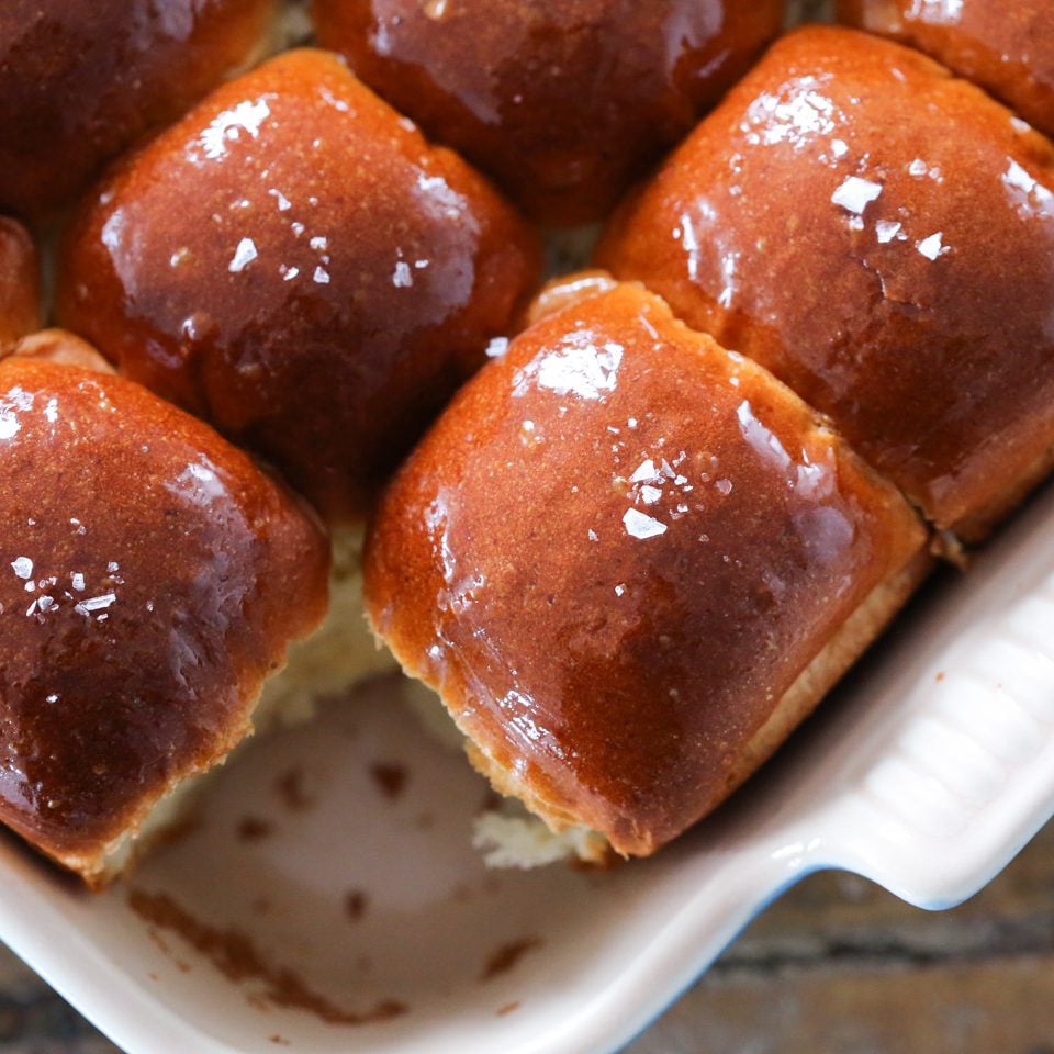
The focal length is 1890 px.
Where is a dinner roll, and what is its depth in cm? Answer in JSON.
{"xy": [632, 565], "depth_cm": 22.7}
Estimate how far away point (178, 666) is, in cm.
23.0
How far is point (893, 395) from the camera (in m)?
0.233
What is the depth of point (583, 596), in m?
0.228
